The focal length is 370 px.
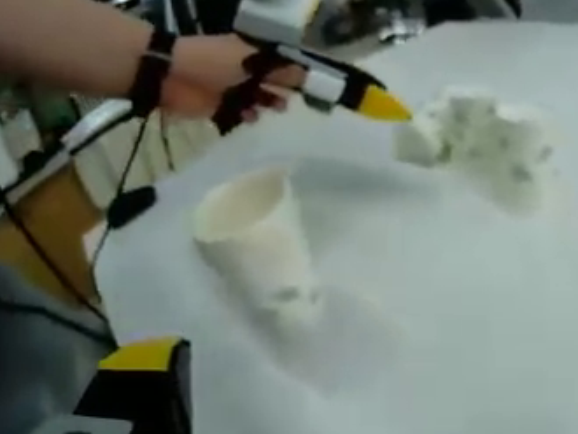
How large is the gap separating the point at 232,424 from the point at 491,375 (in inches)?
6.65

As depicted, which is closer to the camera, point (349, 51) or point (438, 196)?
point (438, 196)

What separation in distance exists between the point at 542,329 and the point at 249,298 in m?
0.189

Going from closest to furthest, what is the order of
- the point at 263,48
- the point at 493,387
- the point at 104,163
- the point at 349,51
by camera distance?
the point at 493,387, the point at 263,48, the point at 104,163, the point at 349,51

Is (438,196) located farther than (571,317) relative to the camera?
Yes

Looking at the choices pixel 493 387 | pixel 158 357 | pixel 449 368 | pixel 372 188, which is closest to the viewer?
pixel 158 357

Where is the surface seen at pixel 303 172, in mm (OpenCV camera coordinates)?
(19, -57, 476)

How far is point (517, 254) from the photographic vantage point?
9.36 inches

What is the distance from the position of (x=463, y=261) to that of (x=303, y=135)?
38.0 cm

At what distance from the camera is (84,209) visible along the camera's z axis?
184.8 centimetres

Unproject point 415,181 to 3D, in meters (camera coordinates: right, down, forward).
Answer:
(0.131, -0.037, 0.367)

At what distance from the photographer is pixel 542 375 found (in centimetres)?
16.2

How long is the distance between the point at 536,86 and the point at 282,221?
1.587 ft

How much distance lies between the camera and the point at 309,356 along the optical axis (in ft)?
0.813

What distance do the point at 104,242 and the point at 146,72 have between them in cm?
36.2

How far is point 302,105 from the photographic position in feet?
2.339

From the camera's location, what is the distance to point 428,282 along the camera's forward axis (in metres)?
0.256

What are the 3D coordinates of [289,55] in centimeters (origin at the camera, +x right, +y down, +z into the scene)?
(-0.5, -13.6, 29.6)

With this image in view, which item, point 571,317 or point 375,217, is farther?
point 375,217

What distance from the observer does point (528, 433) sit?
0.464 feet

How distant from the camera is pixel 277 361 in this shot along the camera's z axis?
0.254m

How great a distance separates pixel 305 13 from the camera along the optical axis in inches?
11.55

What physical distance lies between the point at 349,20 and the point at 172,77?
17.545 feet
